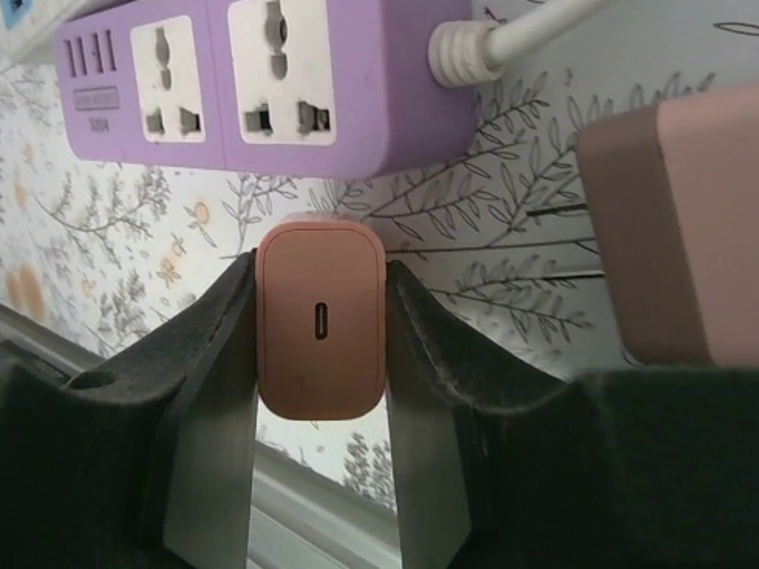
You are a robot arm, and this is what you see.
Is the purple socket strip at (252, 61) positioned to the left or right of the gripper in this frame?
Left
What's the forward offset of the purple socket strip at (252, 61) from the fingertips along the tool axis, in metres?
Approx. 0.034 meters
